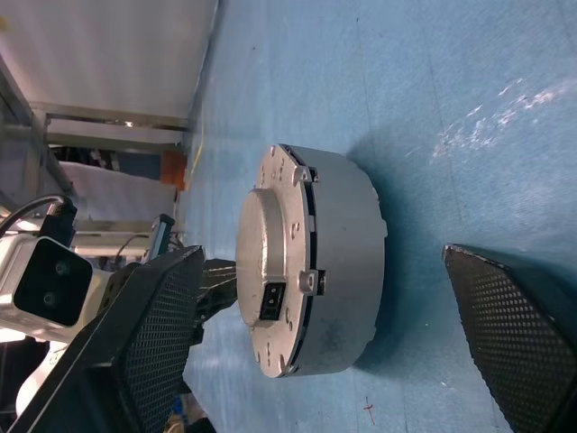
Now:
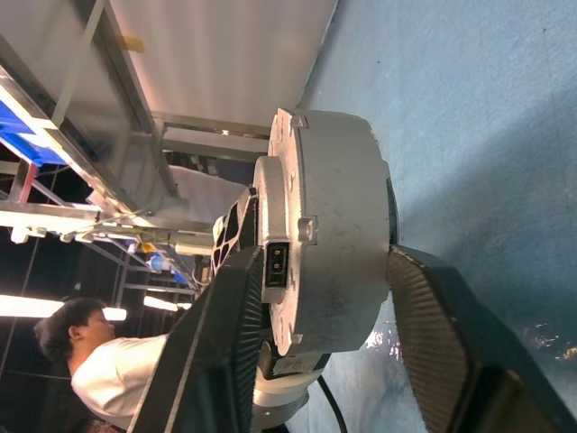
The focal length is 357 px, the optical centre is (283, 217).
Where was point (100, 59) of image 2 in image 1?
out of view
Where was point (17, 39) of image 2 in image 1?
out of view
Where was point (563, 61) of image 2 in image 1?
[369, 47]
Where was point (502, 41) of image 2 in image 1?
[334, 28]
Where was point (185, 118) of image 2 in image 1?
[72, 109]
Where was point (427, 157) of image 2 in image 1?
[291, 136]
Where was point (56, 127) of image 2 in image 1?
out of view
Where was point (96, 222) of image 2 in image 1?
out of view
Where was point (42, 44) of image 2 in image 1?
out of view
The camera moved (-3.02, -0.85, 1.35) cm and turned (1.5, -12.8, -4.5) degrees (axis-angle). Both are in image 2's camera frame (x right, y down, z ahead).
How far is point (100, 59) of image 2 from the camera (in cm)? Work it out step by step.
In image 1: out of view, so can't triangulate
Depth by eye ≈ 66.4 cm
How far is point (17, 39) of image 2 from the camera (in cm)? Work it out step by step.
In image 1: out of view, so can't triangulate
Depth by eye ≈ 41.1 cm
